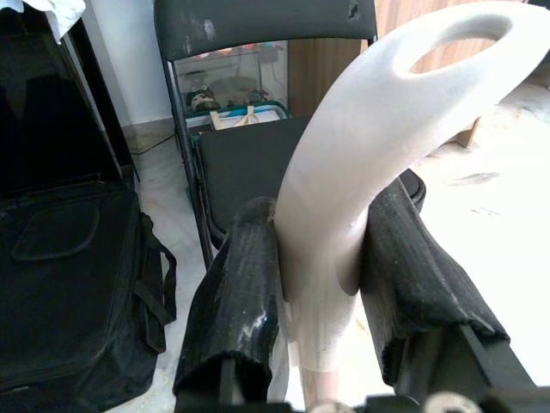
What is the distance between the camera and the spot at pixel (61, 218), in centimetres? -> 84.5 centimetres
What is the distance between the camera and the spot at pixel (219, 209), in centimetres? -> 59.6 centimetres
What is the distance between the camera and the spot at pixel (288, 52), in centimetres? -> 129.8 centimetres
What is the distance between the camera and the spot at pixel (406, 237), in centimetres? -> 6.3 centimetres
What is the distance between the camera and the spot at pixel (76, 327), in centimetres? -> 62.0 centimetres
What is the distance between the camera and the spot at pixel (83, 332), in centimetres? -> 61.1 centimetres
